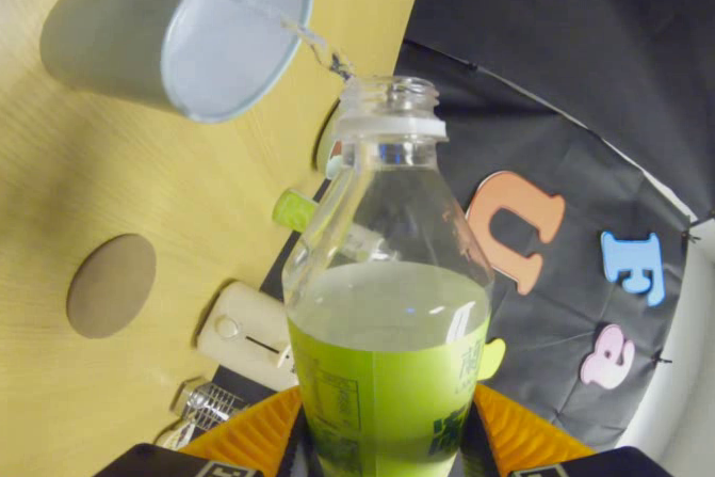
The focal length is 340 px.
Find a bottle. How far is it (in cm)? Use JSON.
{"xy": [389, 311], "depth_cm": 8.1}
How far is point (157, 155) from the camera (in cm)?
21.4
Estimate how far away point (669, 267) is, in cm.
107.3
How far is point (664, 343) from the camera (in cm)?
105.5
